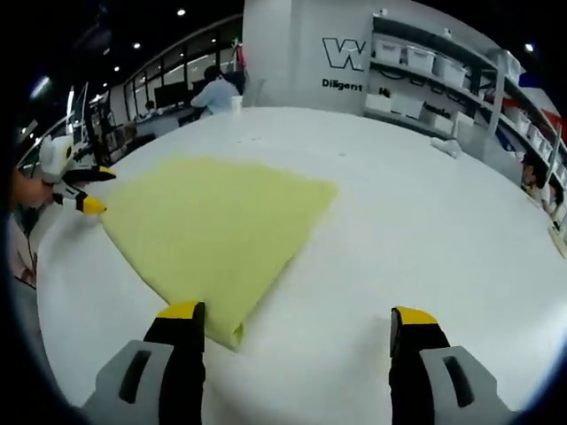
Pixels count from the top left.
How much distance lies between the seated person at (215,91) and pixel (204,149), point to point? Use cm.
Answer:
Roughly 178.8 cm.
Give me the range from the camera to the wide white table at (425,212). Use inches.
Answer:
Roughly 8.4 in.
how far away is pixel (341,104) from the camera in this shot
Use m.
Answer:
Roughly 2.010 m.
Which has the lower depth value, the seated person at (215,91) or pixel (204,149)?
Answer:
Pixel (204,149).
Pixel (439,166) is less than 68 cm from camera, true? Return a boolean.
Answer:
True
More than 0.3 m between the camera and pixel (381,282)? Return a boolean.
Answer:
False
